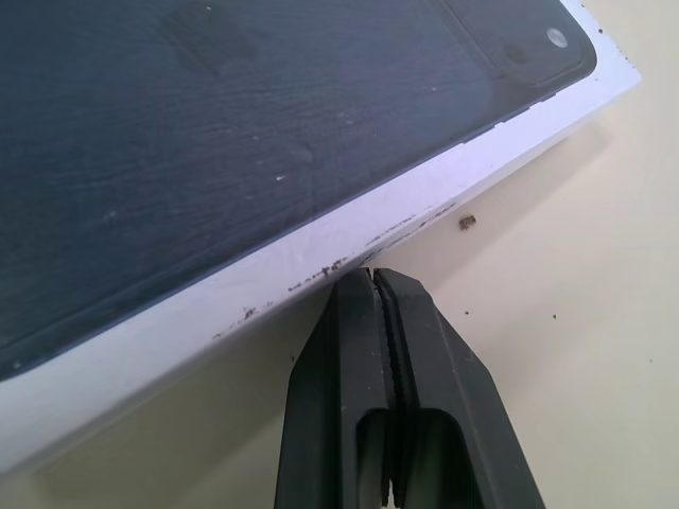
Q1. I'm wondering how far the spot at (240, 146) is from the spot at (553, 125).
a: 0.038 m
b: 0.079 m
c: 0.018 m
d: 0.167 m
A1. b: 0.079 m

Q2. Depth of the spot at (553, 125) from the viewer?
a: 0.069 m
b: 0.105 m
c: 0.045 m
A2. b: 0.105 m

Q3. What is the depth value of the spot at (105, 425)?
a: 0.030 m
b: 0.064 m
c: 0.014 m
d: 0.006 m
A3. b: 0.064 m

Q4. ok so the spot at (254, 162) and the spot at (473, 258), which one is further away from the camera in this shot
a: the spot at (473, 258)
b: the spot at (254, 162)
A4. a: the spot at (473, 258)

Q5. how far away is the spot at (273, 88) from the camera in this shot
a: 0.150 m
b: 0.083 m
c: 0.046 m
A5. b: 0.083 m

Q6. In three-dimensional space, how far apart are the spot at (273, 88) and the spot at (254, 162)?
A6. 0.017 m

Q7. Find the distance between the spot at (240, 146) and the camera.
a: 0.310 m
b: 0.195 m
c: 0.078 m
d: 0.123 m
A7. c: 0.078 m

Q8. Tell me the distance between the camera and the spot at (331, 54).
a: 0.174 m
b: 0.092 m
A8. b: 0.092 m

